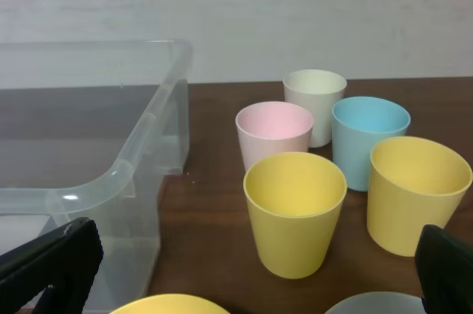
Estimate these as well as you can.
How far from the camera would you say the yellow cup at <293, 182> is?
28.3 cm.

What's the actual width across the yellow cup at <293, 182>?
6.3 cm.

